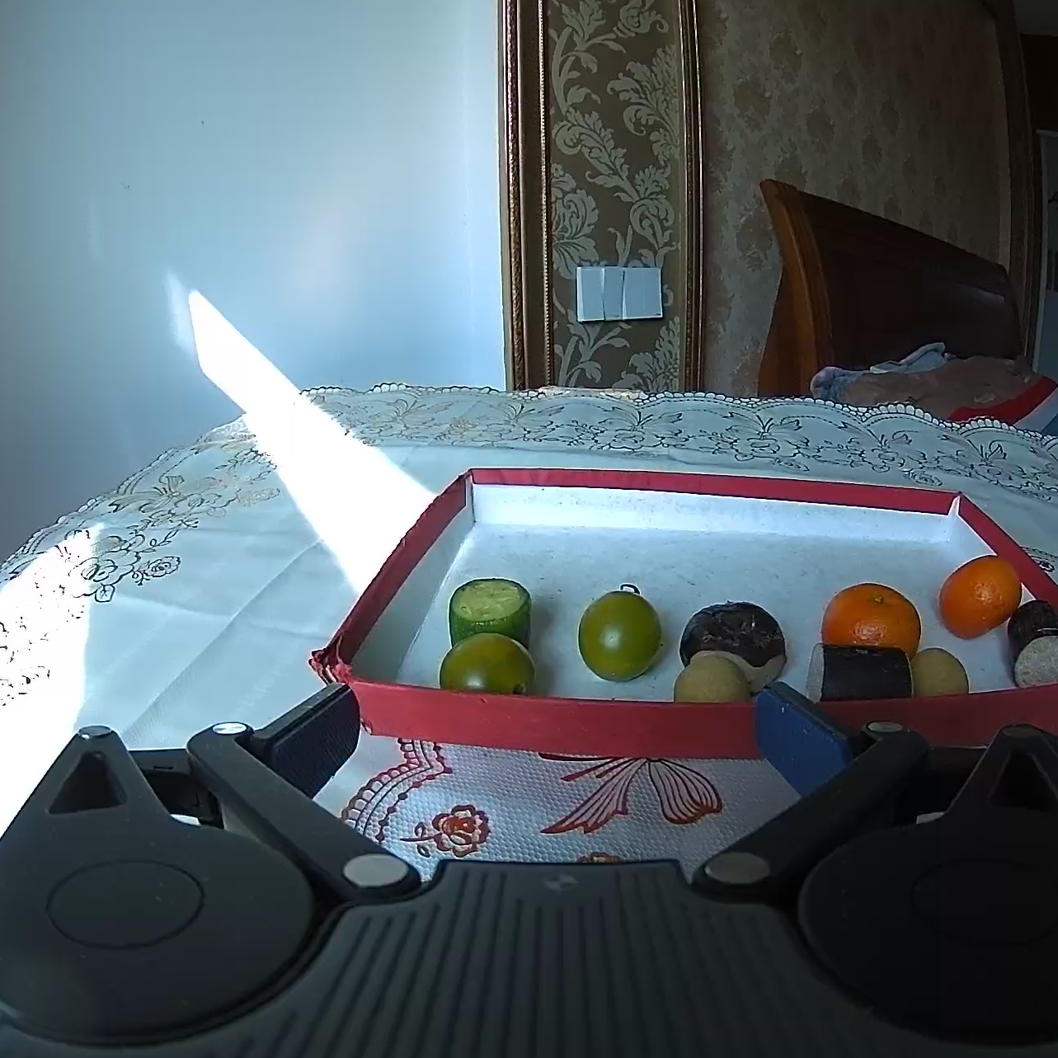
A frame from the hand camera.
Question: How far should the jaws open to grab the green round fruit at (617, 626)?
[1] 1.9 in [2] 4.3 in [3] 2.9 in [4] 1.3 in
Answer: 4

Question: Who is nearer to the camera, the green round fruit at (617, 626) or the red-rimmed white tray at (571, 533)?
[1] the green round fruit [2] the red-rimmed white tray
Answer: 1

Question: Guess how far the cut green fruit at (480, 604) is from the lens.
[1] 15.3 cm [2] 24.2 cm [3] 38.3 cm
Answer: 2

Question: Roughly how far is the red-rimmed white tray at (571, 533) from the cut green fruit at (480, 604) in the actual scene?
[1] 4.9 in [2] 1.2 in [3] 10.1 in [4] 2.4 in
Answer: 1

